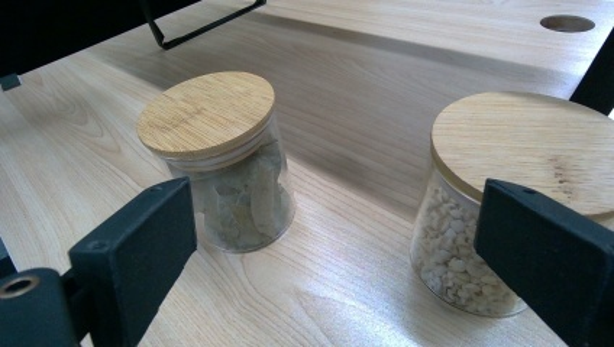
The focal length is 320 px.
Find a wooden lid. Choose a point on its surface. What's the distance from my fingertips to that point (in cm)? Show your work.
Where the fingertips would meet: pixel (331, 191), depth ≈ 11.2 cm
Wooden lid: pixel (210, 113), depth ≈ 14.7 cm
Forward = object depth - fingertip depth = 14.7 - 11.2 = 3.5 cm
Right of the fingertips ≈ -5.4 cm
Down from the fingertips ≈ -3.4 cm
Total distance = sqrt(forward^2 + right^2 + down^2) = sqrt(3.5^2 + (-5.4)^2 + (-3.4)^2) = 7.3 cm
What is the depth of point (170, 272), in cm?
8.0
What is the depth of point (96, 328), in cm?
6.0
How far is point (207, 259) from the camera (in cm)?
19.0
